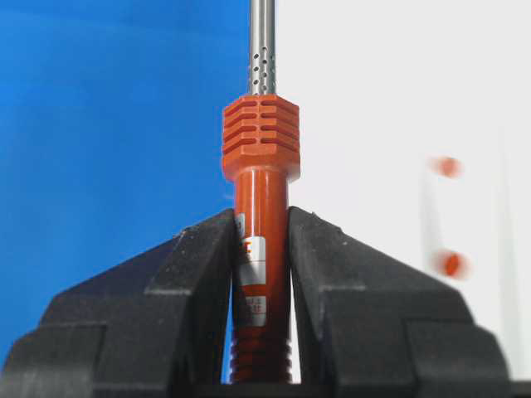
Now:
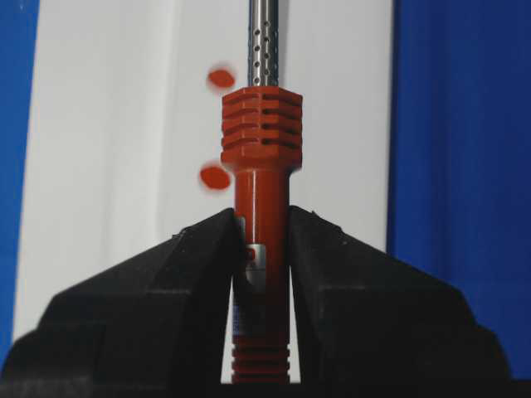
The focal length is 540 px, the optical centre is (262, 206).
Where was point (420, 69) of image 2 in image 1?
out of view
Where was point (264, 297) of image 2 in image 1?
moved
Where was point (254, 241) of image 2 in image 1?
moved
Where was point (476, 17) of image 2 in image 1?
out of view
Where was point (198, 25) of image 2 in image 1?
[421, 178]
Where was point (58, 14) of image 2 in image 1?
hidden
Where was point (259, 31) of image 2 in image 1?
moved
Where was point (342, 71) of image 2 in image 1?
out of view
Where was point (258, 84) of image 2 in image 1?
moved
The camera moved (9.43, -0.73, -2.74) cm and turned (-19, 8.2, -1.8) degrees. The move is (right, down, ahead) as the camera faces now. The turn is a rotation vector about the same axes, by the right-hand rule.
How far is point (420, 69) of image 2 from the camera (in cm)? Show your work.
Match in image 1: out of view, so can't triangulate
Depth: about 36.9 cm
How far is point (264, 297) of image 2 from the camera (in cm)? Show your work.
Match in image 1: it moved, so can't triangulate
Depth: about 14.3 cm
